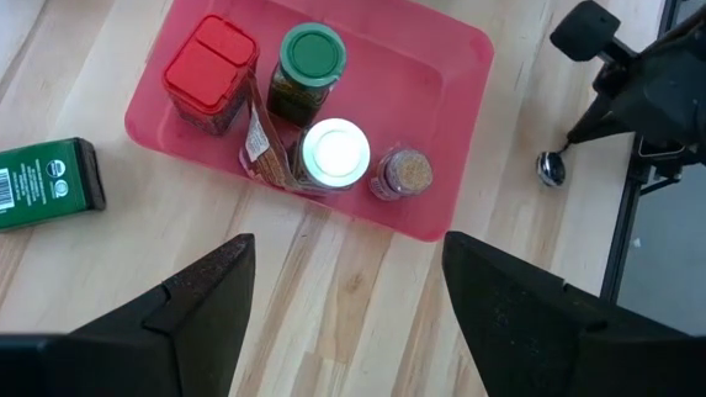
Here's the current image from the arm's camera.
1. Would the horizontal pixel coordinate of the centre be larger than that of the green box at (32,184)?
Yes.
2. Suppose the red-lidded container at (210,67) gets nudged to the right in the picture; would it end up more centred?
Yes.
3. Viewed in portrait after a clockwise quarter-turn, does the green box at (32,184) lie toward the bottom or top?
Top.
